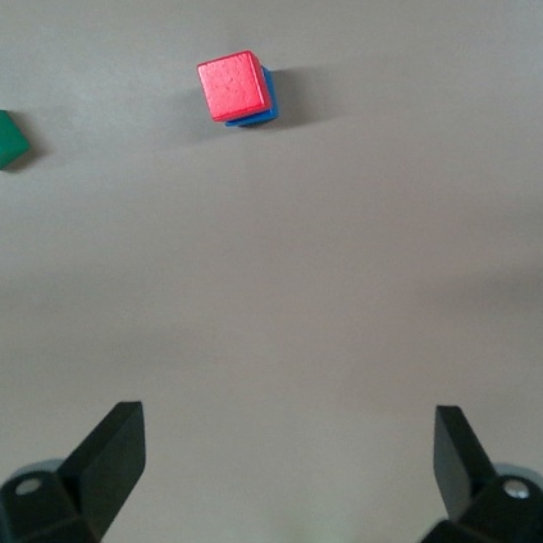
In the end effector frame, what up/down move lines me up with the red block in cm? Format: JSON Use signs: + is up.

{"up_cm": 16.3}

What's the distance to the red block from the camera position in cm? Format: JSON

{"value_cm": 43.2}

Relative to the gripper, how far over to the left or right is the red block in cm? Format: JSON Positive means right.

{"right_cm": -6.7}

